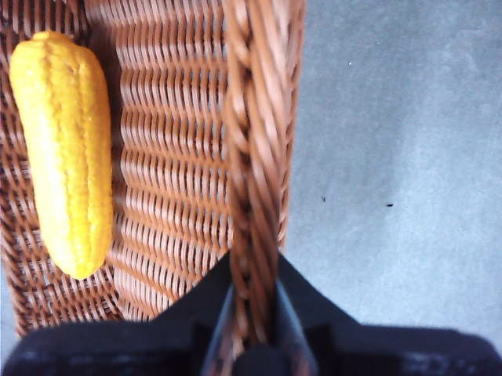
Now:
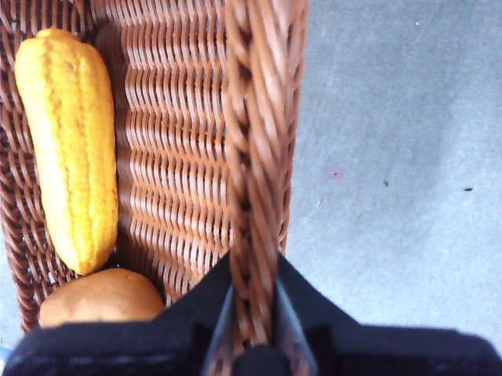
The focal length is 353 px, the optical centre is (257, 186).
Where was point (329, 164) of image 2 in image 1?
hidden
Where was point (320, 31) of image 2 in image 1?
hidden
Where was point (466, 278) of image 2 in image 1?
[388, 280]
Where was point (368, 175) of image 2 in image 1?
[308, 192]
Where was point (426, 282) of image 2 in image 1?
[356, 285]
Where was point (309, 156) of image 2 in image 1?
hidden
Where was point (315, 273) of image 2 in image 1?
hidden
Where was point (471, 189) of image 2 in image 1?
[392, 204]
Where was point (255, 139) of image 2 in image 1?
moved
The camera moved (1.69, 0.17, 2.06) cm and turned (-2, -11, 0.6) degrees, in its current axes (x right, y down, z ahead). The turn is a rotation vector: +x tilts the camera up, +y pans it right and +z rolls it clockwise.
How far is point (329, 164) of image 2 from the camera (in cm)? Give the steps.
Same point in image 1: hidden, so can't triangulate
Depth by eye ≈ 27.5 cm
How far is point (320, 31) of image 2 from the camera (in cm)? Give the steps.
Same point in image 1: hidden, so can't triangulate
Depth by eye ≈ 26.4 cm
